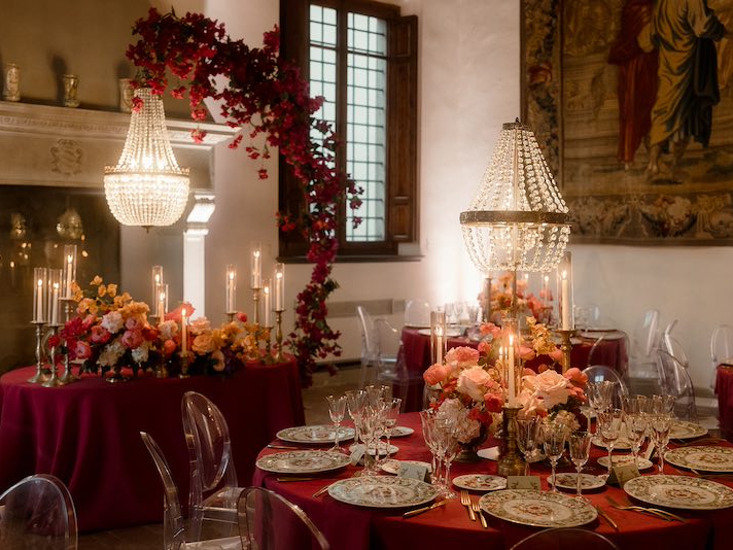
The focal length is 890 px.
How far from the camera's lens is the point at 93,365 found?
16.2ft

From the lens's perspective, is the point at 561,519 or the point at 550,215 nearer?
the point at 561,519

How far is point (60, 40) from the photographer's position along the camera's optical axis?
7.26 metres

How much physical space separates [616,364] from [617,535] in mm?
4664

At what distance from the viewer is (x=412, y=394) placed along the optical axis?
726 centimetres

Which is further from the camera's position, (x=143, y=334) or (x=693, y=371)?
(x=693, y=371)

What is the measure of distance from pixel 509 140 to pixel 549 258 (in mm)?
495

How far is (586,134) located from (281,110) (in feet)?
13.3

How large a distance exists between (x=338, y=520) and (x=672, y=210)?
6615mm

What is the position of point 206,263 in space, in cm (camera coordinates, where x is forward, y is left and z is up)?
(845, 151, 11)

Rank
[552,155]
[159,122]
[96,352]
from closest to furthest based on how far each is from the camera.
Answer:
[96,352] → [159,122] → [552,155]

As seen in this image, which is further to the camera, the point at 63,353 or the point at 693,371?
the point at 693,371

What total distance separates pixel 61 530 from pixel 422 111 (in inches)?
331

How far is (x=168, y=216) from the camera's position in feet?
20.2

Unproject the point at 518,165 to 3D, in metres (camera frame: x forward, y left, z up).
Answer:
(3.15, -0.54, 0.39)

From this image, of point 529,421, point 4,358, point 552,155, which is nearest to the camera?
point 529,421

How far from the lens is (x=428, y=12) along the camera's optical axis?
34.0 ft

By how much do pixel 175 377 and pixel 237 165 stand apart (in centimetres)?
394

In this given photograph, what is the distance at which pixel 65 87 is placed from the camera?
714cm

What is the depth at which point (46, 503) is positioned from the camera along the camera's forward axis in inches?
99.3

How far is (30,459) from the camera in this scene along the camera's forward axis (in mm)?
4867

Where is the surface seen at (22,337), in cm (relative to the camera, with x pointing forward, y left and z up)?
(739, 283, -51)

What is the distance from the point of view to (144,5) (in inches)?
302
